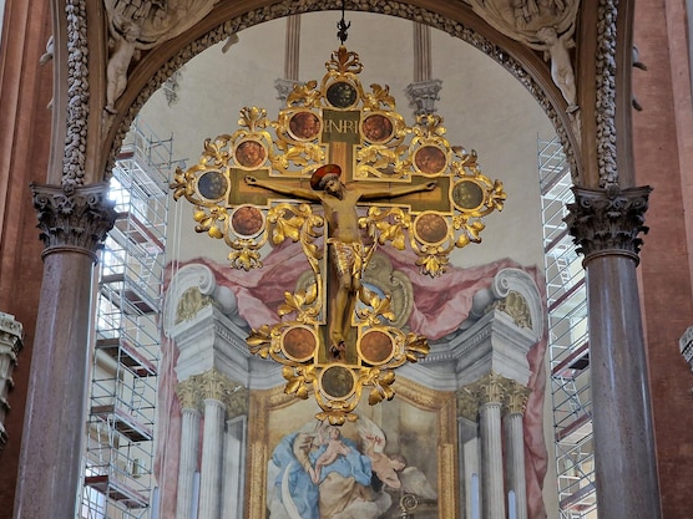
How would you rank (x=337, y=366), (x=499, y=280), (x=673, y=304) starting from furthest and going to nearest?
(x=499, y=280) > (x=673, y=304) > (x=337, y=366)

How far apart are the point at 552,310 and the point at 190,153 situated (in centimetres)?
421

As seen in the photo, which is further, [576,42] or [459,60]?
[459,60]

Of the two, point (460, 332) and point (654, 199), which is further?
point (460, 332)

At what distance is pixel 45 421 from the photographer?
358 inches

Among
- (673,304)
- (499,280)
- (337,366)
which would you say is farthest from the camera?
(499,280)

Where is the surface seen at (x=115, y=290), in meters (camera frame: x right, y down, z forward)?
(-2.33, 0.31, 15.35)

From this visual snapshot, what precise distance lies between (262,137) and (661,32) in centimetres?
404

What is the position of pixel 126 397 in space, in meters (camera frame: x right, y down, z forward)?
(-2.28, 1.43, 15.78)

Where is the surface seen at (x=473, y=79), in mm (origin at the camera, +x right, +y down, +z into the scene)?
(1387, -1982, 16727)

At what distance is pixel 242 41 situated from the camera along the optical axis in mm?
16978

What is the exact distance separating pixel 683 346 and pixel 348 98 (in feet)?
10.4

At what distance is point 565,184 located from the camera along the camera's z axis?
632 inches

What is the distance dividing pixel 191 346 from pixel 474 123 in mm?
3901

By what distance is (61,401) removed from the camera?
9.19 meters

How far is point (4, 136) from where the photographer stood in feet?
40.1

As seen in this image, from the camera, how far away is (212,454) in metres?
15.3

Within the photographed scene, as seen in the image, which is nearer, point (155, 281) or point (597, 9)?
point (597, 9)

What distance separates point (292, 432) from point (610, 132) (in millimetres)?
6546

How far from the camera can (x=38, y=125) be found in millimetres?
12603

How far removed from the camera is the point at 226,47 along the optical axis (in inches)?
627

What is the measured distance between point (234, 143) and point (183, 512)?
5.57m

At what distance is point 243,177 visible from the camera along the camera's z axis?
10.5m
